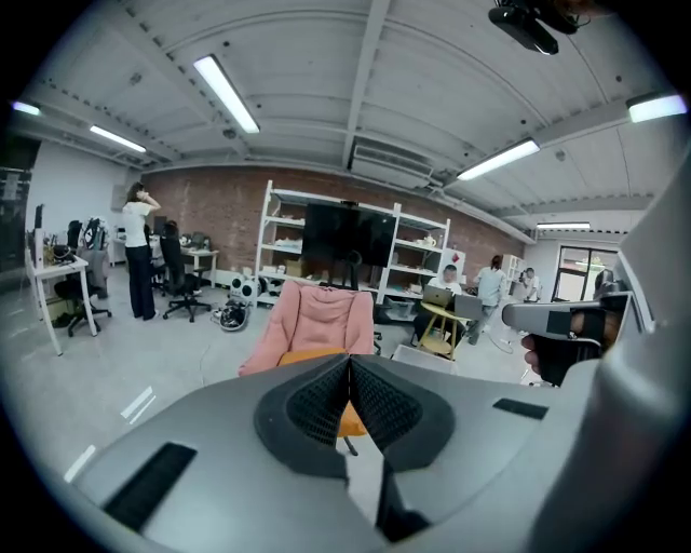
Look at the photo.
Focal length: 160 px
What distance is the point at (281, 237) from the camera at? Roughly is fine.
approx. 2.8 metres

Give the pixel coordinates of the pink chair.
(319, 319)

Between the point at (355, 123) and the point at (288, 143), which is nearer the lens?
the point at (355, 123)

